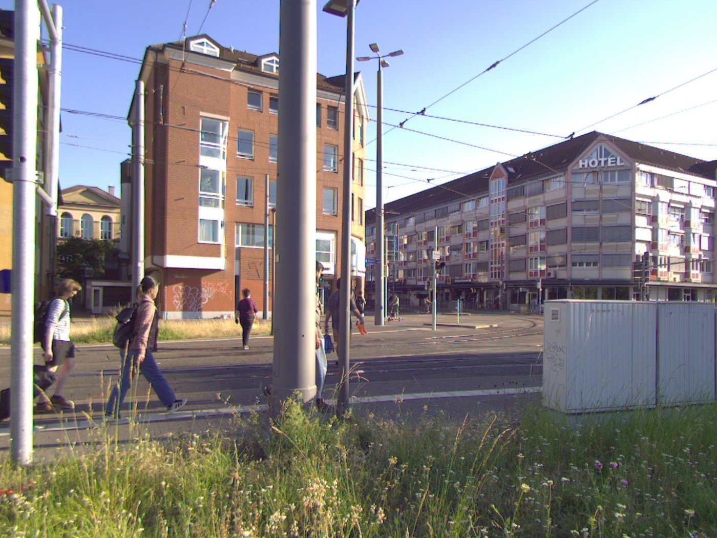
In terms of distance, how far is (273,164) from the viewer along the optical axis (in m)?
4.46

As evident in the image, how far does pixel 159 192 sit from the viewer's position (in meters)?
33.4

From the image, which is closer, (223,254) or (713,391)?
(713,391)

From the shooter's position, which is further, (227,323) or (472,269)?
(472,269)

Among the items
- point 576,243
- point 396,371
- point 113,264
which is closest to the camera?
point 396,371

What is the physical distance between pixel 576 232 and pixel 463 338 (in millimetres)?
47303

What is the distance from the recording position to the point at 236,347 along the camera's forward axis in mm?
12961

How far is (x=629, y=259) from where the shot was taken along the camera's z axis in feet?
180

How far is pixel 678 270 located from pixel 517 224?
19.8m

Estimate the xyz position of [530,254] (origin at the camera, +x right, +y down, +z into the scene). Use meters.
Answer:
(21.54, -1.68, 63.35)

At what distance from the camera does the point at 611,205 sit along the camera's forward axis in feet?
187

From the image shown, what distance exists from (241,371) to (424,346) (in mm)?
6130

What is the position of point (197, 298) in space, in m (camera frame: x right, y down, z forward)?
(-10.95, 1.95, 34.28)

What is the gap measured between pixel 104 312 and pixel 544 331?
4.77m

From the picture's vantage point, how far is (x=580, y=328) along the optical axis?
499 cm

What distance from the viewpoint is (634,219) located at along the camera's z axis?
5750 centimetres

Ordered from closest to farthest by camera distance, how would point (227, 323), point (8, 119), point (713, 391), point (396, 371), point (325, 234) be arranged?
point (8, 119)
point (713, 391)
point (396, 371)
point (227, 323)
point (325, 234)

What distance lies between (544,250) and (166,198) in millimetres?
45481

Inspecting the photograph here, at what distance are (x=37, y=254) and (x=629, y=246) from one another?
56.6 metres

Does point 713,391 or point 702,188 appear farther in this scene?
point 702,188

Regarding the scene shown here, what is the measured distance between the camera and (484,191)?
72.0 metres

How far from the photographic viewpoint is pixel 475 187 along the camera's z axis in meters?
74.8

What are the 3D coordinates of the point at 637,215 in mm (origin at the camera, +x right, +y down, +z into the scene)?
(31964, -5832, 57877)
